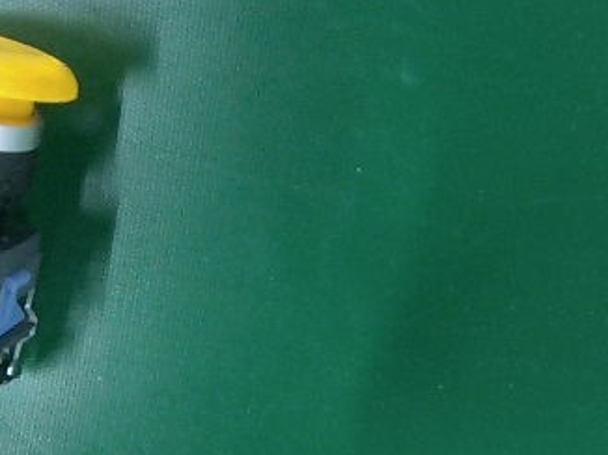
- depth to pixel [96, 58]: 0.19 m.
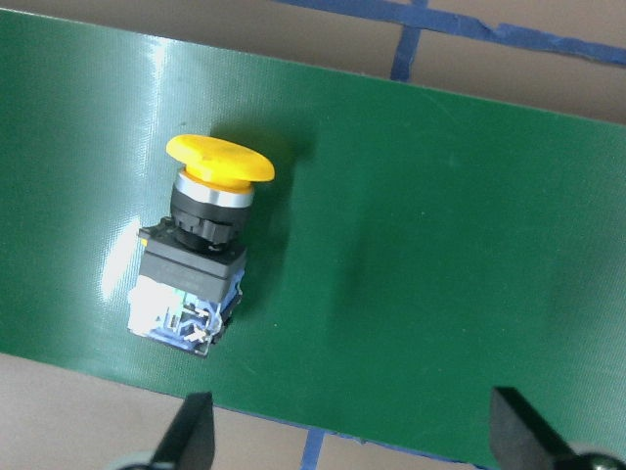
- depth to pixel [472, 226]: 0.18 m.
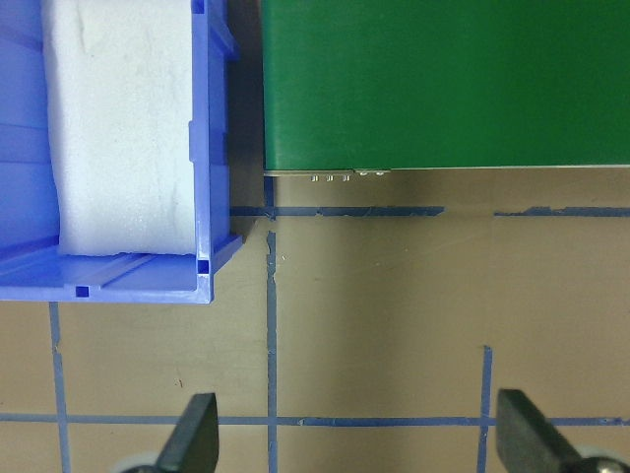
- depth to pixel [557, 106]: 0.40 m.
